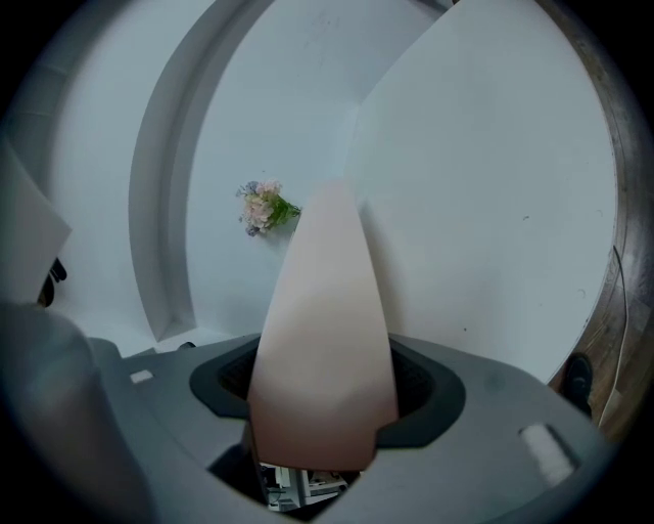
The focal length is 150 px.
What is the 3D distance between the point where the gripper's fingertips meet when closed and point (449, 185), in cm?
18.4

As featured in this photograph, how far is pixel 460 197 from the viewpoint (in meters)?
0.111

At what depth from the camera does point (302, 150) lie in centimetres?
48.0

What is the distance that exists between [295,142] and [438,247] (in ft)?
1.859

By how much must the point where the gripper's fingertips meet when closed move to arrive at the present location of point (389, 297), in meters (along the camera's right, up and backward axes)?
(0.091, 0.003, -0.089)

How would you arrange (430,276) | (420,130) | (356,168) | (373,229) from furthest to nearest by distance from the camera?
(356,168)
(373,229)
(420,130)
(430,276)

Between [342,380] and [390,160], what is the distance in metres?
0.308

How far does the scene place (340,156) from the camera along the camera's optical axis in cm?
50.7

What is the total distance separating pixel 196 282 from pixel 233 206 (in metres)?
0.392

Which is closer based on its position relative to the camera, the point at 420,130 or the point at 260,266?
the point at 420,130

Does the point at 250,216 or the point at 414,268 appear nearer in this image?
the point at 414,268

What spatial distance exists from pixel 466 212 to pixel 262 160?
59.2cm

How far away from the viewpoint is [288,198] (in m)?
0.528

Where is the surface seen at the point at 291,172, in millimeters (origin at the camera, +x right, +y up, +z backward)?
(-125, 311, -500)

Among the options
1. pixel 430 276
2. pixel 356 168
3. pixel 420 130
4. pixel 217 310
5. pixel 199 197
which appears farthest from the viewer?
pixel 217 310

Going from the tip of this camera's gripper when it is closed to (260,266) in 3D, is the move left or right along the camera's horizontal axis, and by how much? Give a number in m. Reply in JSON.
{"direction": "left", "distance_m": 0.265}

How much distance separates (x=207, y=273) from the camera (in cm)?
56.7

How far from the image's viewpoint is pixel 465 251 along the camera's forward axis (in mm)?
105

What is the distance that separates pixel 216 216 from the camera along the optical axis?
50.2cm

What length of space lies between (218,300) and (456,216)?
830 mm

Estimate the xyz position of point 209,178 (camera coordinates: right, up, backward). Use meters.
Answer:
(-0.431, 0.300, -0.451)

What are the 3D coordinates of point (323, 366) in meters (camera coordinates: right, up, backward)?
(-0.002, -0.060, -0.077)

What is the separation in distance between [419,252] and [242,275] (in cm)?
63.9

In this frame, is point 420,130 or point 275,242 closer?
point 420,130

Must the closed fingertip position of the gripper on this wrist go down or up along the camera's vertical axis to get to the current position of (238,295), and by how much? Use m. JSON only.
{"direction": "down", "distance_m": 0.105}

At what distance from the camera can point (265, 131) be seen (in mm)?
432

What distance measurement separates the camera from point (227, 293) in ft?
2.010
